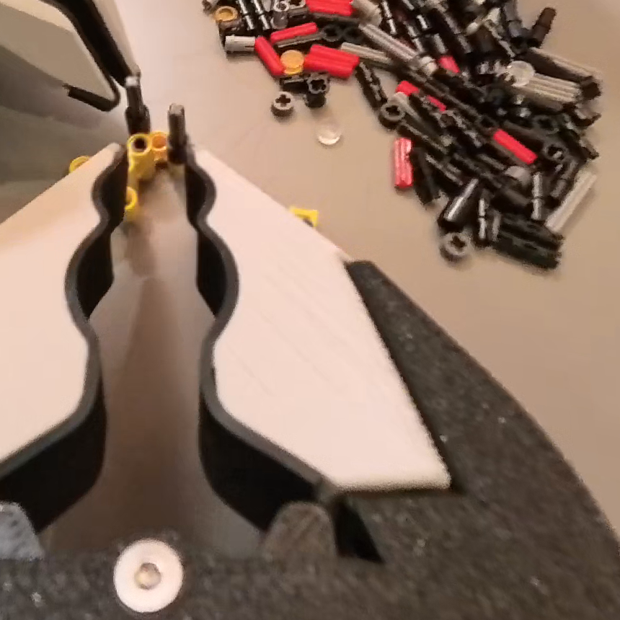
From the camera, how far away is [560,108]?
0.640 ft

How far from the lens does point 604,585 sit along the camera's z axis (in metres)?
0.070

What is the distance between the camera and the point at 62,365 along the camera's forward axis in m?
0.074

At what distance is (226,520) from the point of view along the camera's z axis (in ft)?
0.494

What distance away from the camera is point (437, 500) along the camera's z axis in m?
0.073

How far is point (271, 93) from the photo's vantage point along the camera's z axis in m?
0.187

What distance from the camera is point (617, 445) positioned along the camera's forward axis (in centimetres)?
17.4

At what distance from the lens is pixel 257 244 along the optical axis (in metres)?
0.101
